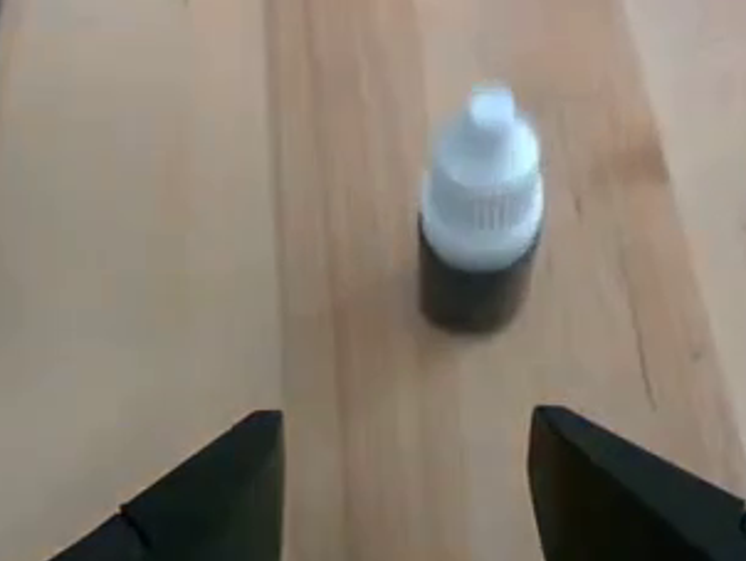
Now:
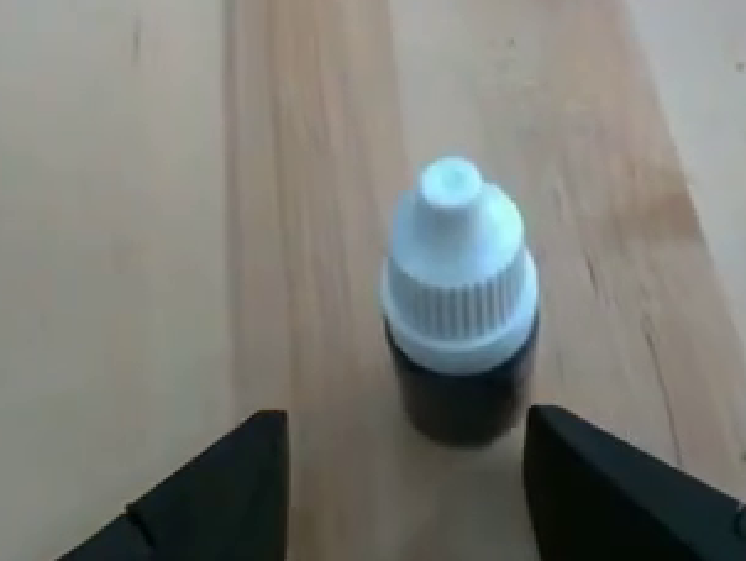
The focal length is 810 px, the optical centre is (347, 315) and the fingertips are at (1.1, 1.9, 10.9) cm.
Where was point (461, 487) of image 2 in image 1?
[470, 374]
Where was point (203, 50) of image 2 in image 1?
[245, 4]
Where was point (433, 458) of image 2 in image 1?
[447, 349]
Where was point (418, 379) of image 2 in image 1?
[437, 276]
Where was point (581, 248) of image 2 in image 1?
[569, 184]
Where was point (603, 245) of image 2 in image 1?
[588, 183]
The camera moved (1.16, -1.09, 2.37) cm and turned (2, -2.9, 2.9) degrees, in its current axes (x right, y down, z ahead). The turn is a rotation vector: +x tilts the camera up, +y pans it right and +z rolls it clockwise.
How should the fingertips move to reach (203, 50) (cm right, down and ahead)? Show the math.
Same point in image 1: (245, 4)
Lens distortion: small
Corrected for the turn = (245, 4) rotated by (-2, 2.9, -2.9) degrees = (273, 42)
Shift in x = 273 − 203 = 70 px
Pixels from centre = 273 − 347 = -74 px
Depth = (focal length × move right − pixels from centre × move ahead) ÷ shift = (810 × 1.16 − (-74) × 2.37) ÷ 70 = (939.6 − (-175.38)) ÷ 70 = 1114.98 ÷ 70 = 15.9 cm
Right of the camera = (x − centre x) × depth ÷ focal length = (203 − 347) × 15.9 ÷ 810 = -2.8 cm
Down from the camera = (y − centre y) × depth ÷ focal length = (50 − 315) × 15.9 ÷ 810 = -5.2 cm
From the fingertips = (right, down, depth) − fingertips = (-2.8, -5.2, 15.9) − (1.1, 1.9, 10.9) = (-3.9, -7.1, 5.0) cm
If I closed now, would that point be between the fingertips? no
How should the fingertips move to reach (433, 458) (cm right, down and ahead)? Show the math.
Same point in image 1: (447, 349)
Lens distortion: small
Corrected for the turn = (447, 349) rotated by (-2, 2.9, -2.9) degrees = (491, 372)
Shift in y = 372 − 458 = -86 px
Pixels from centre = 372 − 315 = 57 px
Depth = (focal length × move down − pixels from centre × move ahead) ÷ shift = (810 × (-1.09) − 57 × 2.37) ÷ (-86) = (-882.9 − 135.09) ÷ (-86) = -1017.99 ÷ (-86) = 11.8 cm
Right of the camera = (x − centre x) × depth ÷ focal length = (433 − 347) × 11.8 ÷ 810 = 1.3 cm
Down from the camera = (y − centre y) × depth ÷ focal length = (458 − 315) × 11.8 ÷ 810 = 2.1 cm
From the fingertips = (right, down, depth) − fingertips = (1.3, 2.1, 11.8) − (1.1, 1.9, 10.9) = (0.2, 0.2, 0.9) cm
If I closed now, would that point be between the fingertips? maybe
